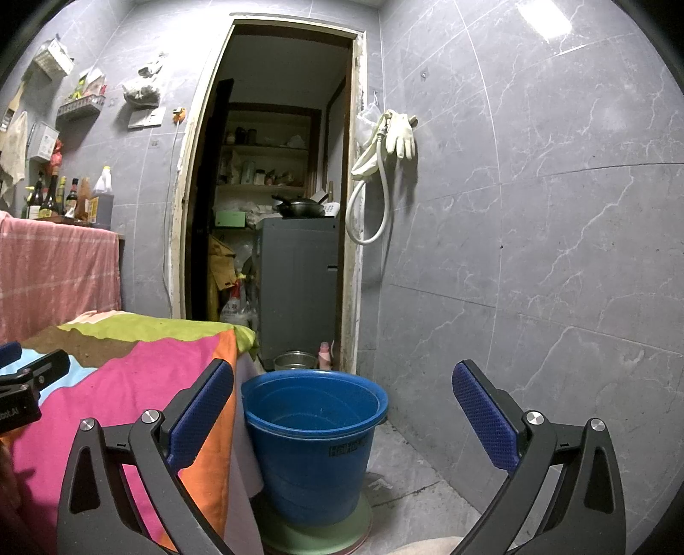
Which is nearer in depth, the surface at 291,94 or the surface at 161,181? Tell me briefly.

The surface at 161,181 is closer.

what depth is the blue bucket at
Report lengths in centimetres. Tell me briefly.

31.0 centimeters, roughly.

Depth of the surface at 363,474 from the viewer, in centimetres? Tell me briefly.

39.6 centimeters.

